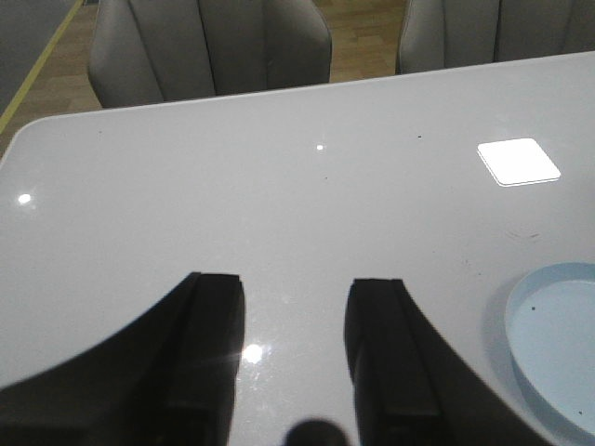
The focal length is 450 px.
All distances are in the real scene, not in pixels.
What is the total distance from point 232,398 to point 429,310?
405mm

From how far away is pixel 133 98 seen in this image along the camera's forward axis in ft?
3.086

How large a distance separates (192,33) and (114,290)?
680 millimetres

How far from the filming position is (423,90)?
76.9 cm

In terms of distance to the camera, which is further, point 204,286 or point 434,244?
point 434,244

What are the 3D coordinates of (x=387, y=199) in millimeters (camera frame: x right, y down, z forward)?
(114, -4, 585)

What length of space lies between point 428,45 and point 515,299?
1.999ft

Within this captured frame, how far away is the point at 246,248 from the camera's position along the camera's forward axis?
1.768ft

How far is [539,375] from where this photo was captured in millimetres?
406

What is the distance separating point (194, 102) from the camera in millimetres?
788

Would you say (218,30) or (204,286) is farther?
(218,30)

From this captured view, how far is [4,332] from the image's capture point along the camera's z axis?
0.475 m

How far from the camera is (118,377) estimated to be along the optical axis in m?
0.071

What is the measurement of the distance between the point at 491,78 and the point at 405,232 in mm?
401

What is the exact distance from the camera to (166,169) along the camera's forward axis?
659 mm

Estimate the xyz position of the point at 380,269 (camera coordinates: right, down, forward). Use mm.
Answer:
(91, 75, 505)

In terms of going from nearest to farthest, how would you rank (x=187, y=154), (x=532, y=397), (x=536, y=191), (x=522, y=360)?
(x=532, y=397) → (x=522, y=360) → (x=536, y=191) → (x=187, y=154)

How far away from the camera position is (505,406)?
0.073 meters

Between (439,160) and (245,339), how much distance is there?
1.197 feet

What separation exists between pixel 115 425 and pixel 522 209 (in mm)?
578

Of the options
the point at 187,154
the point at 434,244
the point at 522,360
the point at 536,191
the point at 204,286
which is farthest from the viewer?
the point at 187,154

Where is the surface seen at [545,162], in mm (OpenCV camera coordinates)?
(333, -54, 619)

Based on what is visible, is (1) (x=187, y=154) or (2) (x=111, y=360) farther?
(1) (x=187, y=154)
